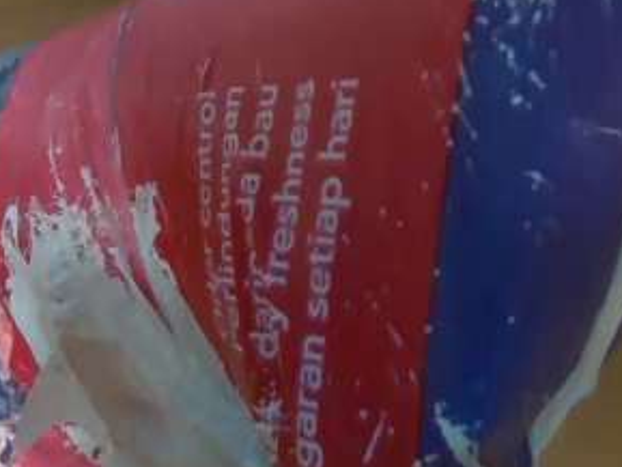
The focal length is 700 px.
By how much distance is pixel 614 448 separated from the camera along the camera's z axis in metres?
0.273

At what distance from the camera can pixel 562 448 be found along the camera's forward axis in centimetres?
27.0

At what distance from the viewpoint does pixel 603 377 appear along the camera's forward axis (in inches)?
10.87

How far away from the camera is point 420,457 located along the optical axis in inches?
2.58

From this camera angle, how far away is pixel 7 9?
266 mm

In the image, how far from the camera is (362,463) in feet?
0.226
